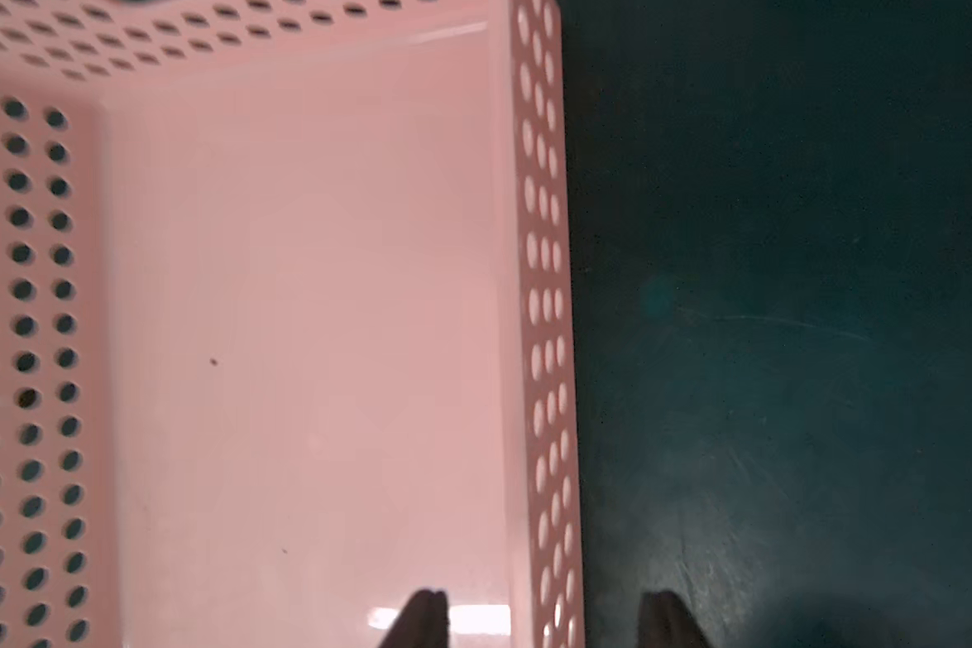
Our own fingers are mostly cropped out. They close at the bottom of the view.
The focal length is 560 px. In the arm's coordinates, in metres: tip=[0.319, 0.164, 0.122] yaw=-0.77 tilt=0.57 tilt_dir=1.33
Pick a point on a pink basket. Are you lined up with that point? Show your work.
Pink basket: at (213, 246)
Going straight down, the gripper lands at: (630, 469)
Offset right in the image ≈ -0.188 m
Offset up in the image ≈ 0.080 m
Image right, in the arm's axes = (cos(yaw), sin(yaw)) = (cos(-0.77), sin(-0.77)) = (0.718, -0.696)
Image up, in the arm's axes = (-sin(yaw), cos(yaw)) = (0.696, 0.718)
Move = offset right · image right + offset up · image up = -0.188 · (0.718, -0.696) + 0.080 · (0.696, 0.718) = (-0.079, 0.188) m
Target = tip + move = (0.319, 0.164) + (-0.079, 0.188) = (0.240, 0.352) m
Length of the move = √((-0.079)² + 0.188²) = 0.204 m
Lined up (within 0.02 m)? 0.204 ≥ 0.02, so no
